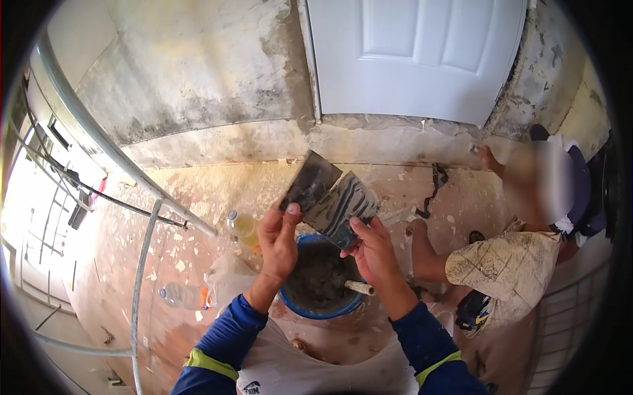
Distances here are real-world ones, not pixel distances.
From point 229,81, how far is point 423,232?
2.955 feet

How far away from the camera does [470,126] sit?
2.457ft

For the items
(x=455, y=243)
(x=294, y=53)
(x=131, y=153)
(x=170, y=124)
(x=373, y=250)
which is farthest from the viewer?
(x=131, y=153)

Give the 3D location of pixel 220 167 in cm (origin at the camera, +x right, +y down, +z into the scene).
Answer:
(-53.4, -14.8, 113.8)

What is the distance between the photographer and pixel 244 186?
1.030m

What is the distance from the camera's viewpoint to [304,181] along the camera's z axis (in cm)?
29.4

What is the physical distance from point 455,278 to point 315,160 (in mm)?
426

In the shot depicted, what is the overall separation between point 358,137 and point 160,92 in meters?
0.978

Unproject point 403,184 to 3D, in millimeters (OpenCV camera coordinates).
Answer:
(472, -39, 938)

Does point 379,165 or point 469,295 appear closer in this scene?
point 469,295

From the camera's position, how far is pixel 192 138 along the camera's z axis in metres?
0.953

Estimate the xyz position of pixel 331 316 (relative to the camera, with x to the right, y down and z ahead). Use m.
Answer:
(0.059, 0.332, 0.467)

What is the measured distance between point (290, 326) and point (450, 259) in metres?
0.637

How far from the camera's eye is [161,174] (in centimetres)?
121.8

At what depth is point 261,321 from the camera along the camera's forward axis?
0.301 metres

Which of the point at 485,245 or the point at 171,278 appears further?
the point at 171,278

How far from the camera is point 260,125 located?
870mm

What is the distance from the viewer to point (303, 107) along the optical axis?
2.544 ft

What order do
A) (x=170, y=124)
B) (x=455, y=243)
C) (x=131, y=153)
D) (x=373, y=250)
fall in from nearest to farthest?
(x=373, y=250), (x=455, y=243), (x=170, y=124), (x=131, y=153)

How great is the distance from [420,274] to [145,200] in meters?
1.628

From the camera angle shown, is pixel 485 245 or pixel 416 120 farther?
pixel 416 120

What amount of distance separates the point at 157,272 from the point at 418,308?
121.3cm

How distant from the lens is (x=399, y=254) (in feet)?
2.586
